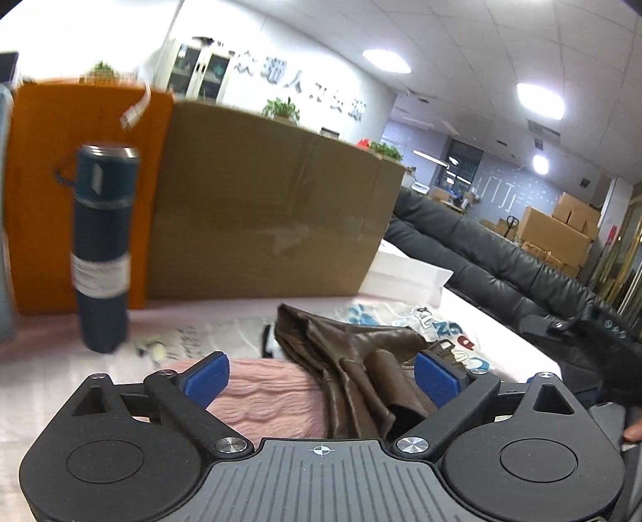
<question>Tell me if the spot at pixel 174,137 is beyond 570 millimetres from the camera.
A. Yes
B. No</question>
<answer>B</answer>
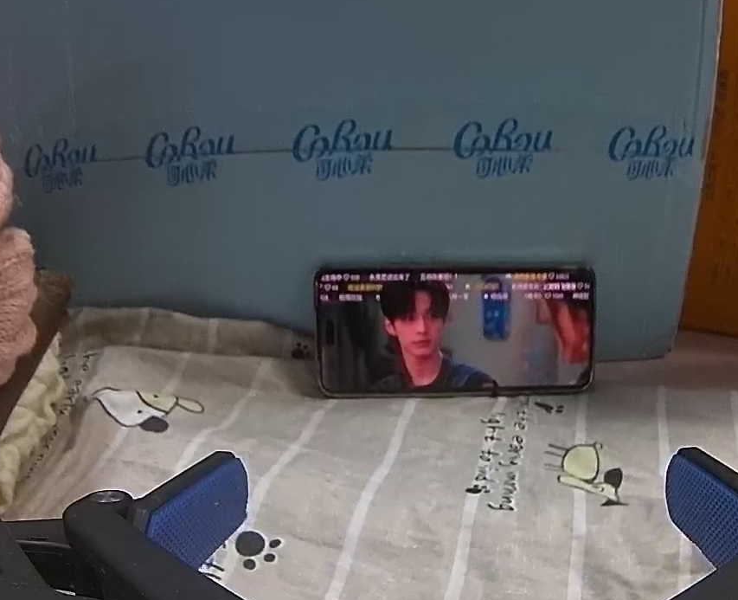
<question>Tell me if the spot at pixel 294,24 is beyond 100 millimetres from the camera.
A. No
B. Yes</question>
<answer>B</answer>
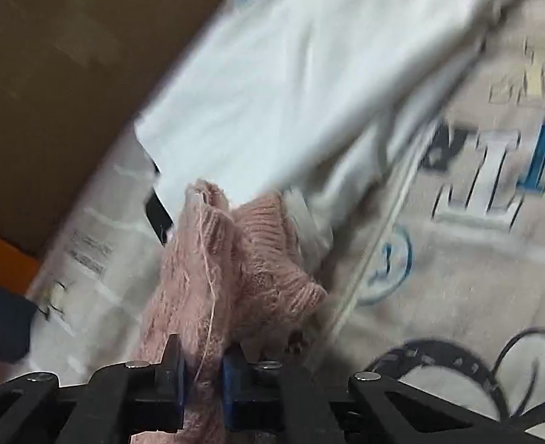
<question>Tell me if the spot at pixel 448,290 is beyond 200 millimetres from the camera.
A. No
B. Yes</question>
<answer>A</answer>
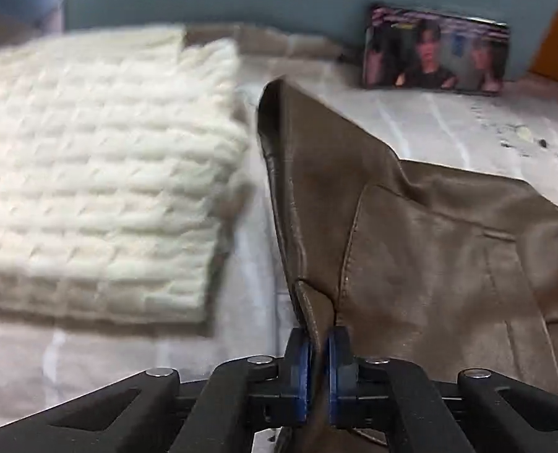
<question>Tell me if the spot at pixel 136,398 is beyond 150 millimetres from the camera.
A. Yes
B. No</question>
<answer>B</answer>
